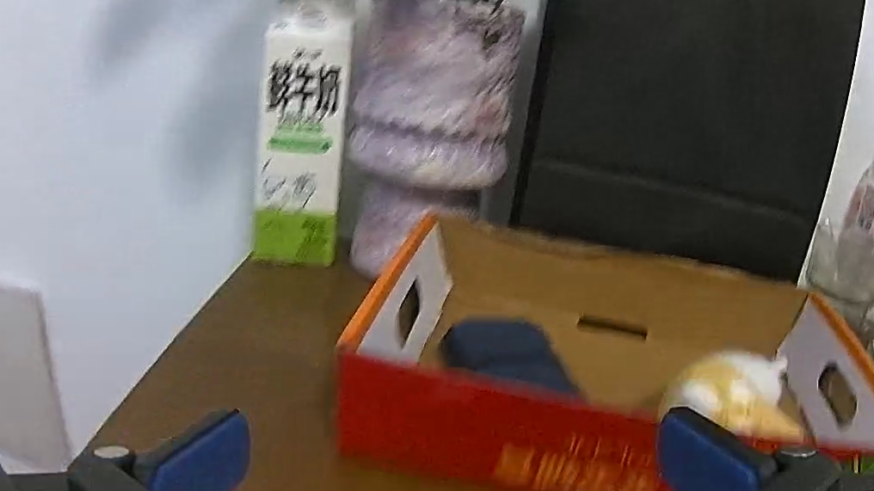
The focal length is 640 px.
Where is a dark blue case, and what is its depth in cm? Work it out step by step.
Location: (505, 355)
Edges: (444, 335), (561, 362)
Size in pixels = sqrt((561 - 444)**2 + (362 - 335)**2) = 120 px
Actual size ~ 8.1 cm
Depth = focal length * actual size / size in pixels = 640 * 8.1 / 120 = 43.2 cm
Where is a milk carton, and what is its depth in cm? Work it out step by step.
Location: (302, 131)
Edges: (259, 124), (344, 131)
Size in pixels = sqrt((344 - 259)**2 + (131 - 124)**2) = 85 px
Actual size ~ 7.2 cm
Depth = focal length * actual size / size in pixels = 640 * 7.2 / 85 = 54.2 cm
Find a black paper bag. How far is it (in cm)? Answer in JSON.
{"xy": [684, 108], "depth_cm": 48.3}
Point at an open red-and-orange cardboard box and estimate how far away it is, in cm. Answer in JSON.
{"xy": [505, 444], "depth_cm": 31.0}
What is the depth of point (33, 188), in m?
0.669
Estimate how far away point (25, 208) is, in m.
0.679
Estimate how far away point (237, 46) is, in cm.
59.5
